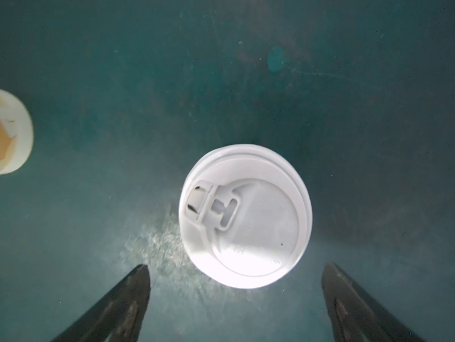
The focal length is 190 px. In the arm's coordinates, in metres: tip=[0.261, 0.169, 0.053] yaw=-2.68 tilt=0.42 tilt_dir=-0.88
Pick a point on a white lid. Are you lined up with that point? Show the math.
White lid: at (233, 216)
Going straight down, the gripper lands at: (233, 255)
Gap right in the picture ≈ 0.000 m
Gap up in the picture ≈ 0.022 m
Picture right, in the arm's axes = (cos(yaw), sin(yaw)) = (cos(-2.68), sin(-2.68)) = (-0.895, -0.445)
Picture up, in the arm's axes = (-sin(yaw), cos(yaw)) = (0.445, -0.895)
Move = gap right × picture right + gap up × picture up = 0.000 × (-0.895, -0.445) + 0.022 × (0.445, -0.895) = (0.010, -0.020) m
New position = tip + move = (0.261, 0.169) + (0.010, -0.020) = (0.271, 0.149) m
Distance to move = √(0.010² + (-0.020)²) = 0.022 m
Lined up (within 0.02 m)? 0.022 ≥ 0.02, so no
